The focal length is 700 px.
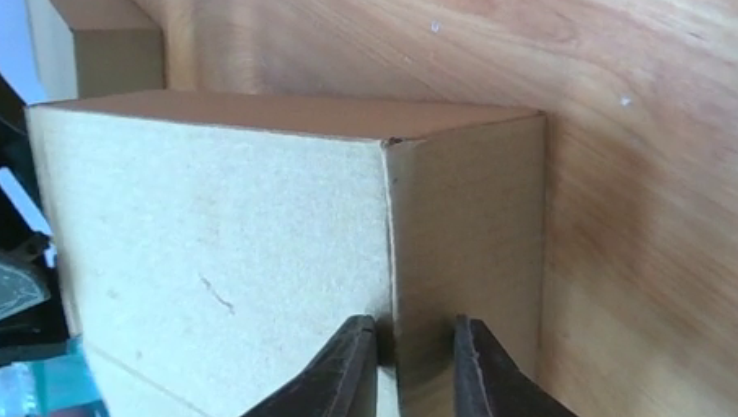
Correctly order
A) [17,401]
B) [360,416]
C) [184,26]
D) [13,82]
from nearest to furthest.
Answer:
[360,416] < [184,26] < [13,82] < [17,401]

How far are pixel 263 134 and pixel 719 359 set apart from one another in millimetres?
107

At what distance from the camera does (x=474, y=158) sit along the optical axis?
14.8cm

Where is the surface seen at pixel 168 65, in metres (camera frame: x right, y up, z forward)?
(-0.119, 0.085, 0.434)

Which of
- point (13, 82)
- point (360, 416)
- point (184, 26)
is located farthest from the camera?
point (13, 82)

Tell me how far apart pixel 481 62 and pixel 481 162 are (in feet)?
0.137

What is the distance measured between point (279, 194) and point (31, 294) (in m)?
0.150

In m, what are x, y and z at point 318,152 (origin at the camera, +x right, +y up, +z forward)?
(-0.010, 0.011, 0.147)

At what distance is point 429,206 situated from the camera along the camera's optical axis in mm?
141

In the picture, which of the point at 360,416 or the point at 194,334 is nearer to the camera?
the point at 360,416

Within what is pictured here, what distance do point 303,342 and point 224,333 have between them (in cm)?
3.8

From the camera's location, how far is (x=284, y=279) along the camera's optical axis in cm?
16.8

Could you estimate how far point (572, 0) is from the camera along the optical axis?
0.151 metres

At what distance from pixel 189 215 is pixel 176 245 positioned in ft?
0.047

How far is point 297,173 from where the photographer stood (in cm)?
15.4

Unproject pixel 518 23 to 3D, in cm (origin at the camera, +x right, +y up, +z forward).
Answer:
(3.6, 4.4, 16.7)

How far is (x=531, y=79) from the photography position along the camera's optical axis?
0.166m

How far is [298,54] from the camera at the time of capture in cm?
27.4

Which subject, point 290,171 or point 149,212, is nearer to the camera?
point 290,171

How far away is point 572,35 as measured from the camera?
0.153m

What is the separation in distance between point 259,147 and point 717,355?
0.107 metres

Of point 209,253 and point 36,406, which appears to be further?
point 36,406

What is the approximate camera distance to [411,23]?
205 mm
